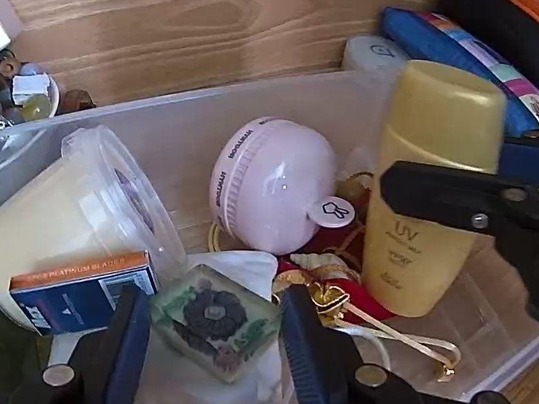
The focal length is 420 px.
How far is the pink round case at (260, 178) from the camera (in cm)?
18.3
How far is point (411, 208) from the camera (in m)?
0.125
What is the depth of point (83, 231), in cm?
12.5
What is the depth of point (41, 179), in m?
0.137
